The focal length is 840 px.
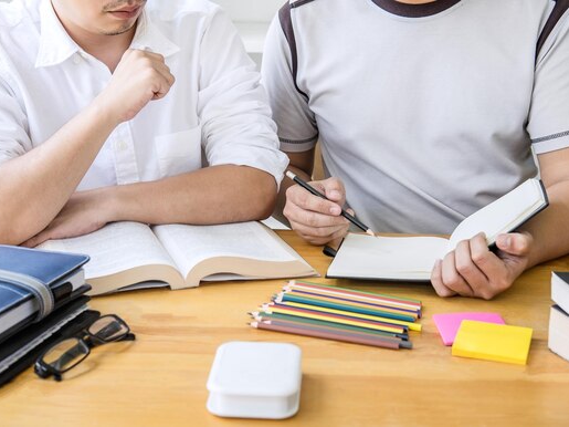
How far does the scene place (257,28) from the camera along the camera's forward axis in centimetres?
262

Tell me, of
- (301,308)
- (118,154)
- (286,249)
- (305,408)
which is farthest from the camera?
(118,154)

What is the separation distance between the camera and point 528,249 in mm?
1264

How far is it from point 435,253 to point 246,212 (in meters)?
0.35

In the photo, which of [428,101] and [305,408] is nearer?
[305,408]

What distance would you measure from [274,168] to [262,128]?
0.29 feet

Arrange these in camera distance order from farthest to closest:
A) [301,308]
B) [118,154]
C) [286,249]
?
[118,154] → [286,249] → [301,308]

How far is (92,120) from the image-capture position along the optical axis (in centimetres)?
141

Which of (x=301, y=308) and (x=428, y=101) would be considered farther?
(x=428, y=101)

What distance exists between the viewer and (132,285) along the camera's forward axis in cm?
124

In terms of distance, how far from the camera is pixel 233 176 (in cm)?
153

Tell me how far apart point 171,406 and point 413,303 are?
1.37 ft

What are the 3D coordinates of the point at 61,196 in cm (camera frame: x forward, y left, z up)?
(139, 37, 3)

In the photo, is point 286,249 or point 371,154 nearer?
point 286,249

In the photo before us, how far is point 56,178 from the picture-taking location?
1387 millimetres

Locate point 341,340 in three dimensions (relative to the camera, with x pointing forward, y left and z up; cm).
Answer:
(108, -7, -16)

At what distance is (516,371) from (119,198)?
28.6 inches

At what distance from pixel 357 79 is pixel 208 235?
0.55 m

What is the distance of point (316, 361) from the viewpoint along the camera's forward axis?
103cm

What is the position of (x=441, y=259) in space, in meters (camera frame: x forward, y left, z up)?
(1.27, -0.24, -0.07)

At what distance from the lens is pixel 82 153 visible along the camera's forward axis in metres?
1.41

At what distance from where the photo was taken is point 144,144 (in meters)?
1.65

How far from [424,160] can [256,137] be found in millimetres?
371
